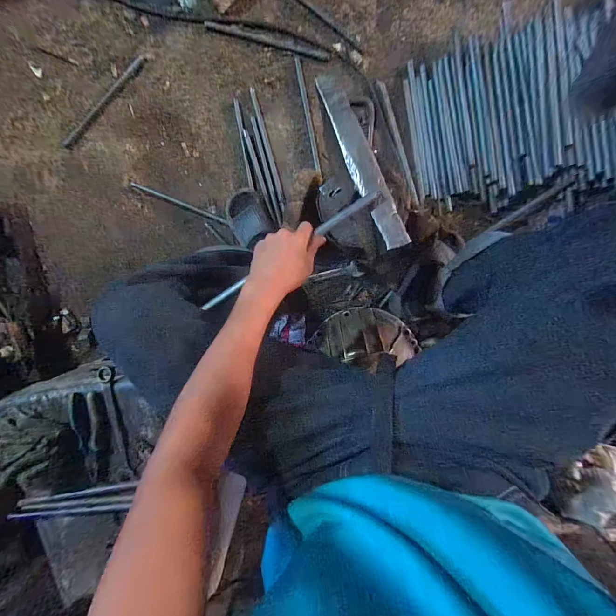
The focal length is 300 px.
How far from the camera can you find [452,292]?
609mm

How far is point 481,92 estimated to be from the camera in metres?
0.736

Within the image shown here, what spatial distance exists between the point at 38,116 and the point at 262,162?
0.656 m

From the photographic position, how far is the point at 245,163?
820 mm

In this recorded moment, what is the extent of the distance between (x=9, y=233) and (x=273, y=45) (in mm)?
915

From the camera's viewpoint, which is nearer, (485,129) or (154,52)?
(485,129)

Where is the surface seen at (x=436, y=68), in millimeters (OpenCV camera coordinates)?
(328, -611, 762)

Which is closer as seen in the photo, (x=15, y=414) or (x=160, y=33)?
(x=15, y=414)

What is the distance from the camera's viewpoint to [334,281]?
2.786 feet

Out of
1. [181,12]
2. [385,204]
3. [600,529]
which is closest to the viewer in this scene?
[385,204]

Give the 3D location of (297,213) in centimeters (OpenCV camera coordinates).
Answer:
(-2.2, -20.9, 66.0)

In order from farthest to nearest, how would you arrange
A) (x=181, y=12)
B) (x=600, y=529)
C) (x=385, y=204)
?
(x=181, y=12)
(x=600, y=529)
(x=385, y=204)

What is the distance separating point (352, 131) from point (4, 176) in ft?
3.326

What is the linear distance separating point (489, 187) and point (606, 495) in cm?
76.3

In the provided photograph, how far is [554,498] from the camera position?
27.53 inches

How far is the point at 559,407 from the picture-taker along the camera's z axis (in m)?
0.665

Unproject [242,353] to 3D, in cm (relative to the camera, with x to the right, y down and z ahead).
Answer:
(-8.3, 5.8, 37.7)

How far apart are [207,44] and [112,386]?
0.891m

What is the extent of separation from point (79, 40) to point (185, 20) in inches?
12.00

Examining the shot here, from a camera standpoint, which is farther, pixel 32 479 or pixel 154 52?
pixel 154 52

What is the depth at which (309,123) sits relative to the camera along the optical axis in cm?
79.8

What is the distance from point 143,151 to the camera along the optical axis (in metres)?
0.852

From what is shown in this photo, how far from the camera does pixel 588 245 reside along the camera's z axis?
0.559 metres
